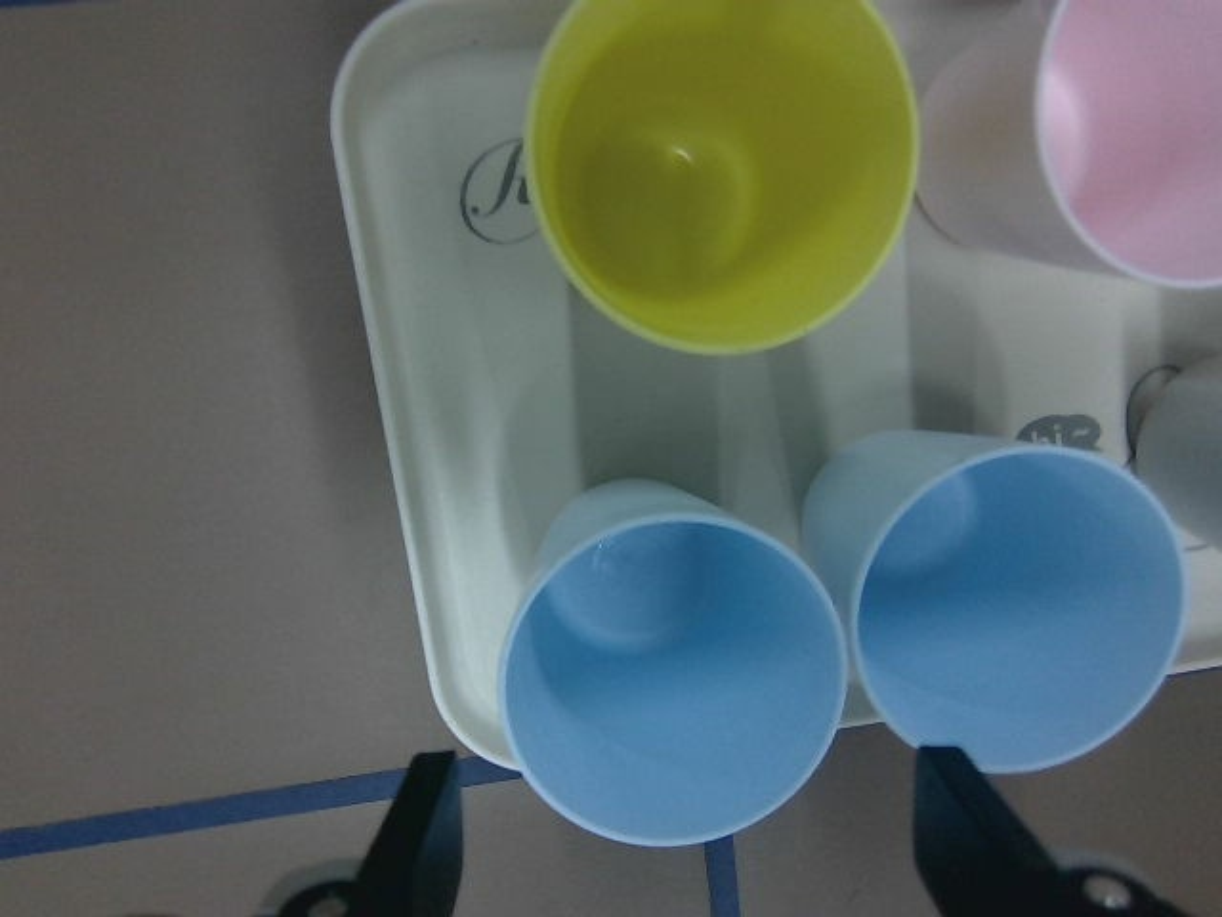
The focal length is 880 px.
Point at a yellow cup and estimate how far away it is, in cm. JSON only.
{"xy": [722, 163], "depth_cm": 24.6}
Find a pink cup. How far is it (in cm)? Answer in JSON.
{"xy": [1135, 136], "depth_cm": 24.0}
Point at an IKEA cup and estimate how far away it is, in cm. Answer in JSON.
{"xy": [673, 684], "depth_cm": 25.1}
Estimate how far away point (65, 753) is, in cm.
27.9
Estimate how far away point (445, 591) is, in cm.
27.3
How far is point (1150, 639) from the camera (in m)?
0.213
